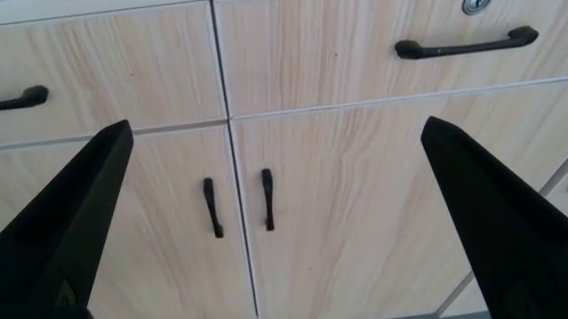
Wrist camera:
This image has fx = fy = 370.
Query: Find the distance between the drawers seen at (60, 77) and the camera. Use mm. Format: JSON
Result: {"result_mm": 313}
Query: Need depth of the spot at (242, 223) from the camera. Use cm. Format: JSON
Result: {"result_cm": 60.3}
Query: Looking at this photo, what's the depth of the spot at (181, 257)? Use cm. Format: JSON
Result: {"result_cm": 67.4}
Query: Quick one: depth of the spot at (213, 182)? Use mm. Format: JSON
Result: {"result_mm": 493}
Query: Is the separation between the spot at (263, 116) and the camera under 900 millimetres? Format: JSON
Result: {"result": true}
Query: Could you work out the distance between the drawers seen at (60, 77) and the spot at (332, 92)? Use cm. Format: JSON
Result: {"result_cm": 26.8}
